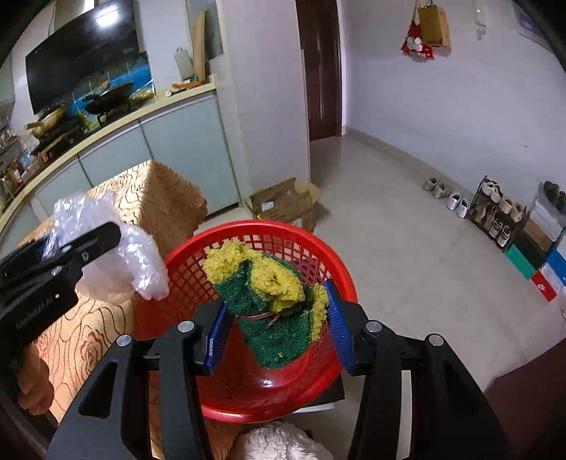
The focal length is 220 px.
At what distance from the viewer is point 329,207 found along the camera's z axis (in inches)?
51.02

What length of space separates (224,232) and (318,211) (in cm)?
107.4

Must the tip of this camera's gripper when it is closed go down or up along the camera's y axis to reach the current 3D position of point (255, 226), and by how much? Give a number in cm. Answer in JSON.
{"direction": "up", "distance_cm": 4.3}

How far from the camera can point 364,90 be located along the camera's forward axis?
5.321 ft

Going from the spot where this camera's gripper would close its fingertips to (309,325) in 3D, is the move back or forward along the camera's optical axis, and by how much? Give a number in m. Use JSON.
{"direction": "back", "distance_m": 0.033}

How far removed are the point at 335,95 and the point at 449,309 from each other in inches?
80.06

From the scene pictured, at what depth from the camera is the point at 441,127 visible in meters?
1.169

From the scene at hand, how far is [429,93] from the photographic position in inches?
43.15

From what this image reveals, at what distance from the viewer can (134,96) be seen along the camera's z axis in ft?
3.163

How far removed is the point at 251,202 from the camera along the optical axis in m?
1.024

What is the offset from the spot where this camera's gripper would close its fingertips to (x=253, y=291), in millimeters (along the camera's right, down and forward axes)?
(-13, -12, -39)

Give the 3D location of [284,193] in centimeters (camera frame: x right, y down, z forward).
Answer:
(1.6, -19.4, 107.5)

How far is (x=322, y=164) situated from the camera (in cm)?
169.1

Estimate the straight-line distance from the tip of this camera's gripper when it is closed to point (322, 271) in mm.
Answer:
100

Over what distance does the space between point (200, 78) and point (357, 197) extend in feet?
3.795

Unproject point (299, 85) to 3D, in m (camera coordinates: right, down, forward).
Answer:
(0.075, -0.622, 0.767)

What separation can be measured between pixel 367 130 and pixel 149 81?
6.393 ft

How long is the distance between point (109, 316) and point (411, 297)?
3.392ft

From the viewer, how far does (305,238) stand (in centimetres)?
22.3

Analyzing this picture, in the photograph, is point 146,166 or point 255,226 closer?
point 255,226

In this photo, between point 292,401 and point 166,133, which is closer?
point 292,401

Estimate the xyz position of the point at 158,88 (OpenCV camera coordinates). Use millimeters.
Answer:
(-829, -974, 1058)

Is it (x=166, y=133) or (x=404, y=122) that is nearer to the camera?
(x=166, y=133)

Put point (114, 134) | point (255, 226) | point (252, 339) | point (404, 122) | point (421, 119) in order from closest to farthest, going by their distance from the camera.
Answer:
point (252, 339) → point (255, 226) → point (114, 134) → point (421, 119) → point (404, 122)

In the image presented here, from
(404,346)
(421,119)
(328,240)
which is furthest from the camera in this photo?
(421,119)

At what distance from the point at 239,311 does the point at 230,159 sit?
1.158 m

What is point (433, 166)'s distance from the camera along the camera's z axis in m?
1.408
